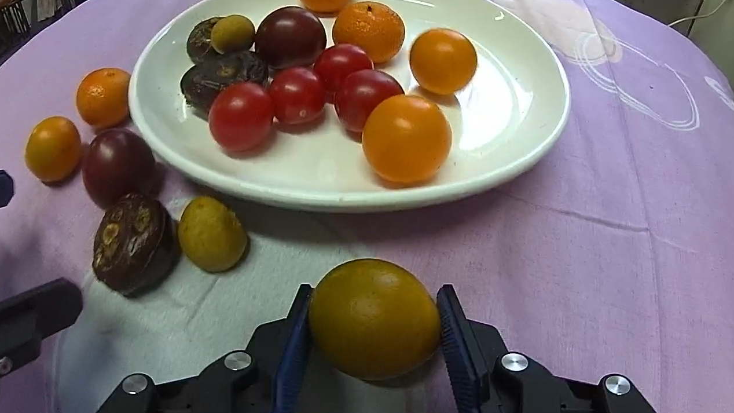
Where in 3D space is the dark red plum, relative to the camera? Use the camera axes x right, y down, z forward and give the answer in inches. Answer: [-4.4, -0.6, 4.9]
Estimate the camera-relative 3D coordinates of the mandarin. Units: inches. Axes: x right, y down, z forward. Answer: [-6.4, -2.5, 6.2]
